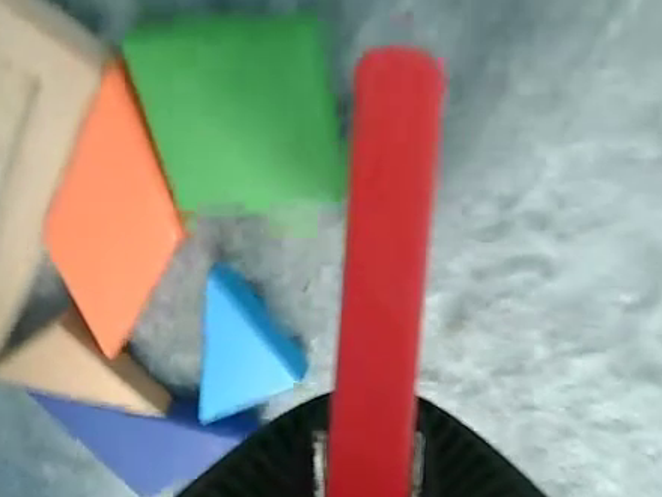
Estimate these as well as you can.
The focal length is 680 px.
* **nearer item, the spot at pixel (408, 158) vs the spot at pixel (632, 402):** the spot at pixel (408, 158)
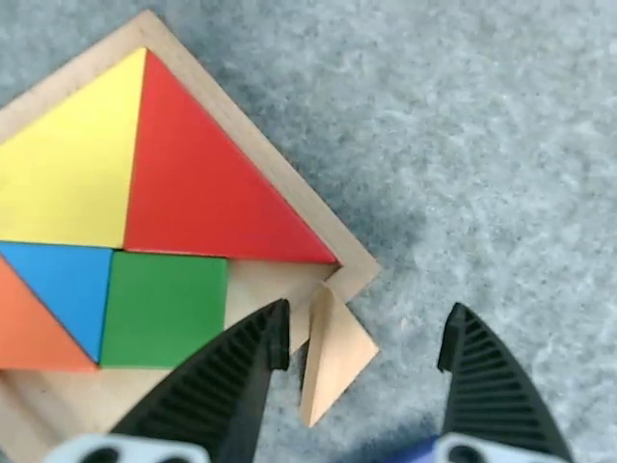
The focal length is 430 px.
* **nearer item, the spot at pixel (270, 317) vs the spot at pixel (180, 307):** the spot at pixel (270, 317)
